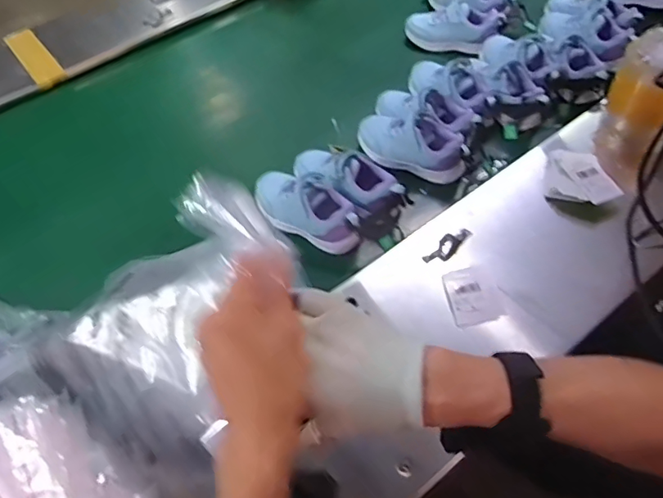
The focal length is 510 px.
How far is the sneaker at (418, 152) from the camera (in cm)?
79.4
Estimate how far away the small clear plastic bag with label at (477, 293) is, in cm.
63.5
